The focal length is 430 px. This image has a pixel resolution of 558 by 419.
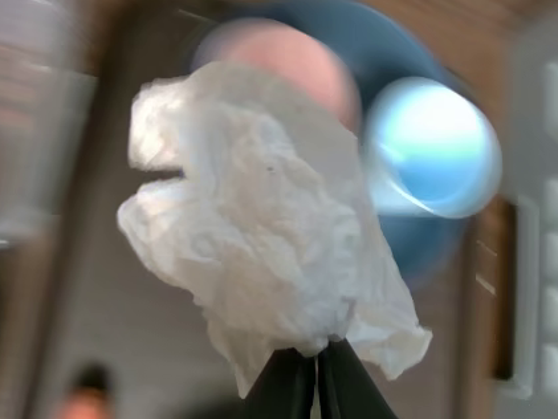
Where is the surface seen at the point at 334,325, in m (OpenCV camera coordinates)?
(0.011, 0.022, 0.082)

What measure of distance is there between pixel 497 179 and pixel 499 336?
0.130m

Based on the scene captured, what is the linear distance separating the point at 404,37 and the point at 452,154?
0.314ft

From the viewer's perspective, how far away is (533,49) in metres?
0.359

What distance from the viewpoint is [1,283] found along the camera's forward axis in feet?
0.840

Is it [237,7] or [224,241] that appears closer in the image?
[224,241]

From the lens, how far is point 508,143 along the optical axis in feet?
1.187

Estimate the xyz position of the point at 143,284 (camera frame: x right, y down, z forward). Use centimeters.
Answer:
(-8.4, 4.7, 27.6)

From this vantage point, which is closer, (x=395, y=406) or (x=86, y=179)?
(x=86, y=179)

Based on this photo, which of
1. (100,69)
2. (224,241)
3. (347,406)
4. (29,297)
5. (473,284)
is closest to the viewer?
(347,406)

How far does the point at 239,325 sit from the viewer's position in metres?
0.089

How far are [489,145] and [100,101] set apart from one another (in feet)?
0.809

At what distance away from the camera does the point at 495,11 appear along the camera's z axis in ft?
1.253

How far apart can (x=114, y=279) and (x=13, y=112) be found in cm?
11.8

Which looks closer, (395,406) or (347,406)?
(347,406)

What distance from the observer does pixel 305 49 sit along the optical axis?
0.229 metres

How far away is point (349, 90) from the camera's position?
9.25 inches

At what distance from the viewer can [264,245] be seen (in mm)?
84

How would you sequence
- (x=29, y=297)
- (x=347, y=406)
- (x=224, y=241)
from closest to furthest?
1. (x=347, y=406)
2. (x=224, y=241)
3. (x=29, y=297)

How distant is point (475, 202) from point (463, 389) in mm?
164

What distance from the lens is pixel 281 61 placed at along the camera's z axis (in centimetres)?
22.7

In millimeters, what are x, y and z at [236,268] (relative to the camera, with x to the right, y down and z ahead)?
(-8, 12, 87)

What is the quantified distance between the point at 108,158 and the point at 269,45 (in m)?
0.129
